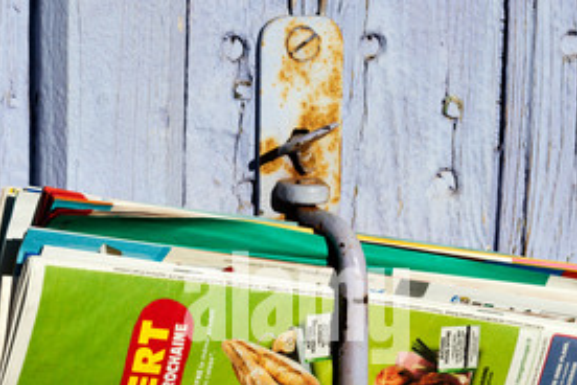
To pick up the metal latch plate at [299, 103], how wide is it across? Tell me briefly.
That'd be about 3.9 centimeters.
